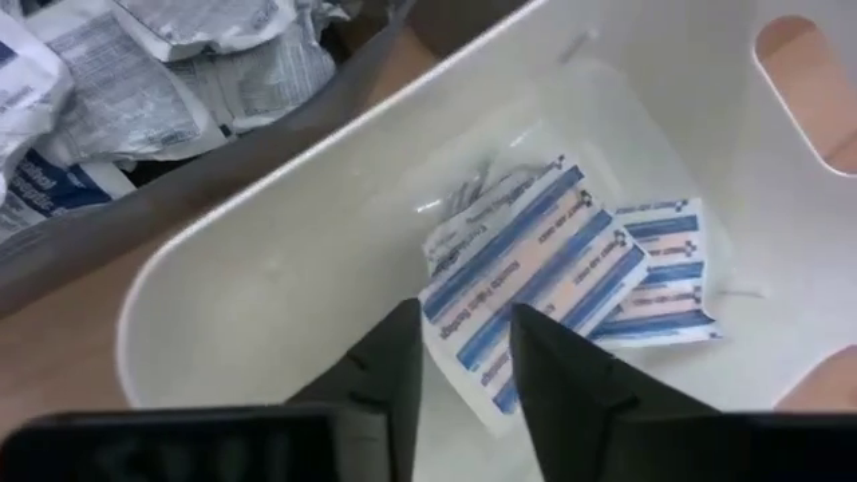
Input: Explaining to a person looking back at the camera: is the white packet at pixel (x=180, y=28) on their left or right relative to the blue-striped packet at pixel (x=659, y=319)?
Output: right
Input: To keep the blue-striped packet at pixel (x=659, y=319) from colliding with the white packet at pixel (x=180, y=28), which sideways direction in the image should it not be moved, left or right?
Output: left
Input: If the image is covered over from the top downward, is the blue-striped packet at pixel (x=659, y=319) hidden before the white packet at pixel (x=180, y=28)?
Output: no
